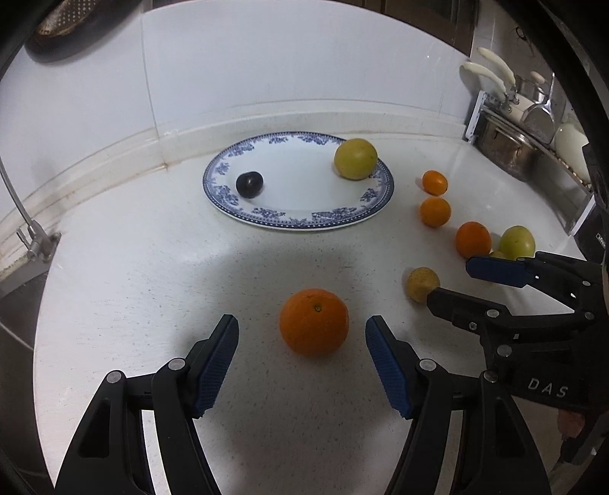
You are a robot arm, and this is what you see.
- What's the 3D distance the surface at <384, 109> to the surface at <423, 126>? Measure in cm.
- 12.2 cm.
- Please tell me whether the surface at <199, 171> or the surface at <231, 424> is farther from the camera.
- The surface at <199, 171>.
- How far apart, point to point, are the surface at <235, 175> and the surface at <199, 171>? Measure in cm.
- 6.5 cm.
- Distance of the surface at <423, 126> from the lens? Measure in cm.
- 41.0 cm.
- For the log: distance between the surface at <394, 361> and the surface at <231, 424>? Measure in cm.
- 9.8 cm.
